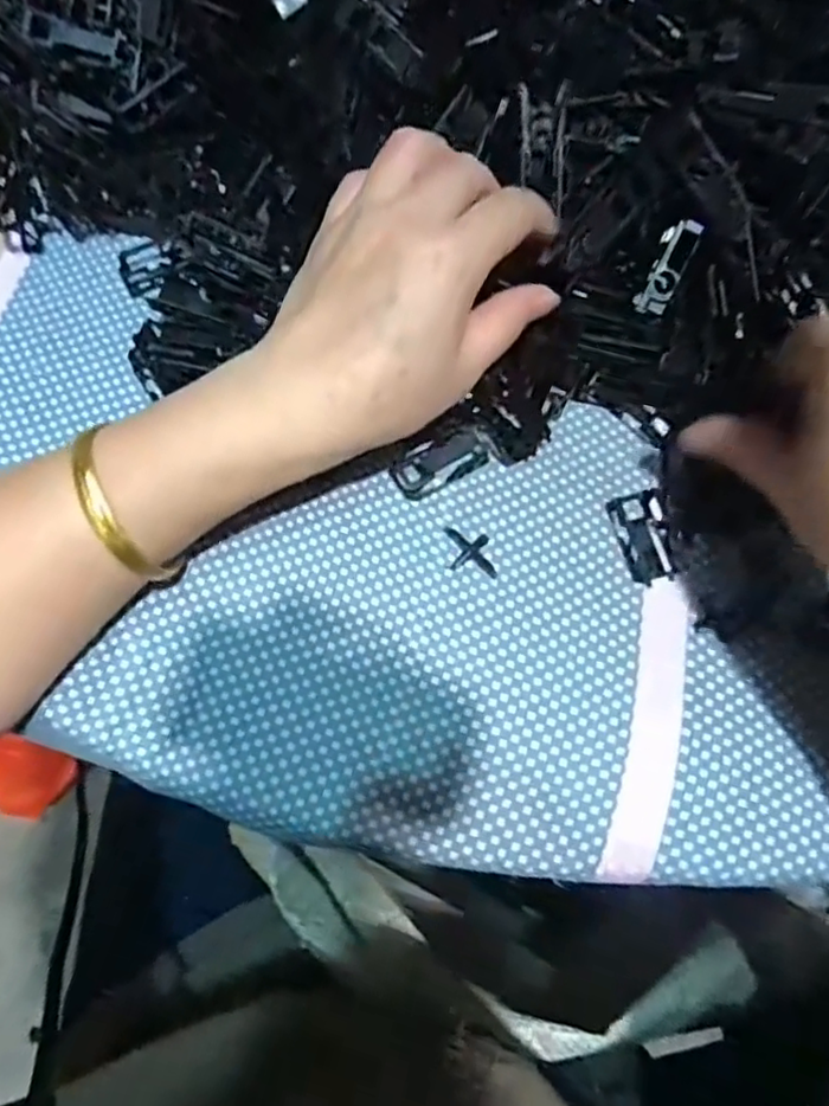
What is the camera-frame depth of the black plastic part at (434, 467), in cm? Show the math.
Edge pixels: (396, 485), (486, 437)
True size across the view ≈ 4.4 cm
Size in pixels = sqrt((486 - 396)^2 + (485 - 437)^2) = 102 px
Focal length ≈ 740 px
Distance = focal length * true size / size in pixels = 740 * 4.4 / 102 = 31.9 cm
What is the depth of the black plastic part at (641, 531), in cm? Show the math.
Edge pixels: (626, 495), (652, 584)
True size across the view ≈ 3.9 cm
Size in pixels = sqrt((652 - 626)^2 + (584 - 495)^2) = 93 px
Distance = focal length * true size / size in pixels = 740 * 3.9 / 93 = 31.0 cm
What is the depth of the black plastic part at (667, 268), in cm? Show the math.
Edge pixels: (691, 219), (643, 314)
True size across the view ≈ 4.3 cm
Size in pixels = sqrt((691 - 643)^2 + (314 - 219)^2) = 106 px
Distance = focal length * true size / size in pixels = 740 * 4.3 / 106 = 30.0 cm
